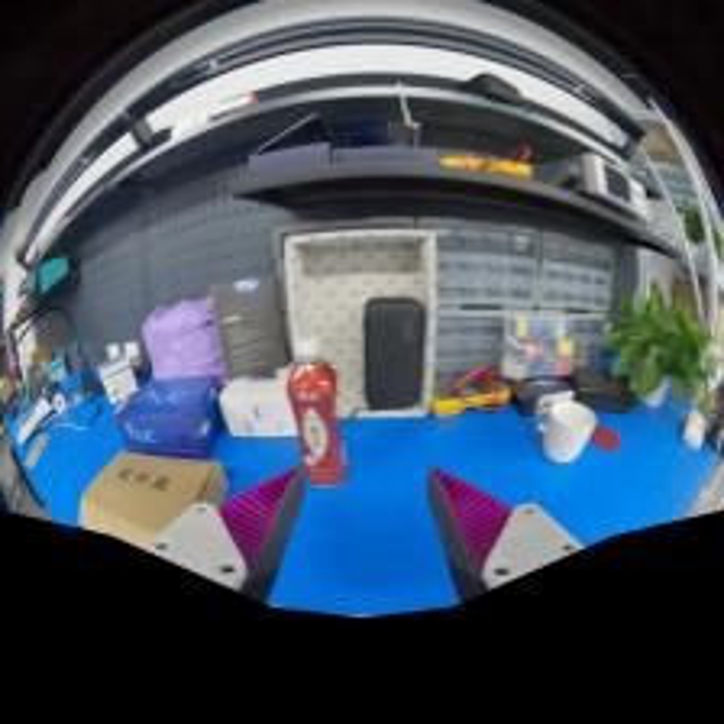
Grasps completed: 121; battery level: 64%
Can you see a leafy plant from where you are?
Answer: Yes, there is a leafy green plant on the right side.
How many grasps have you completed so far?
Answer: 121 grasps
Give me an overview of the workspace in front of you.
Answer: I'm facing a blue work surface with several boxes, a bottle of red drink, a white mug and a leafy green plant on it. Behind it are a dark pegboard wall, clear-fronted storage drawers and a shelf holding equipment. My two gripper fingers reach in from the bottom of the view.
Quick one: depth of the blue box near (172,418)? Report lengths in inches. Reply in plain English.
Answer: About 15.0 inches.
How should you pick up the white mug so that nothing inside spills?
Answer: Keep it upright and lift gently.
